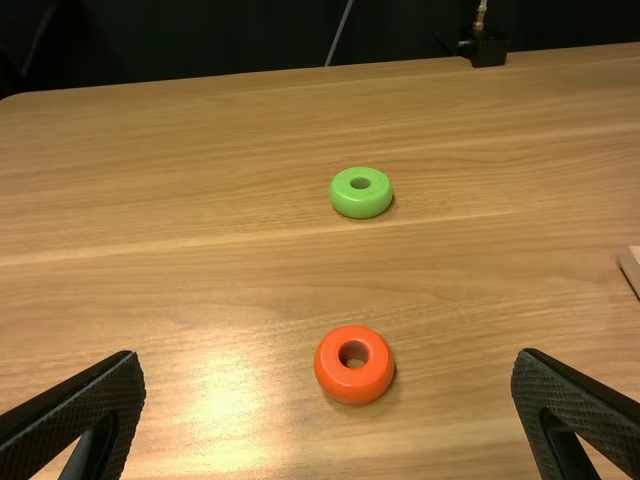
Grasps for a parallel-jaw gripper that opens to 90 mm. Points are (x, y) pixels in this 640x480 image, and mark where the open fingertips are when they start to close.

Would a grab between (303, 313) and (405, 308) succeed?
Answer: No

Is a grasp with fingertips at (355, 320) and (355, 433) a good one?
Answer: Yes

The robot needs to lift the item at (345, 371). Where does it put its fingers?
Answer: [[296, 368], [411, 373]]

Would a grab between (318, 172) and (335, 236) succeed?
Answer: No

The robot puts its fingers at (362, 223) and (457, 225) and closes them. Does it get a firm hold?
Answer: No

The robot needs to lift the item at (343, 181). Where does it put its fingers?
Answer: [[317, 198], [404, 199]]

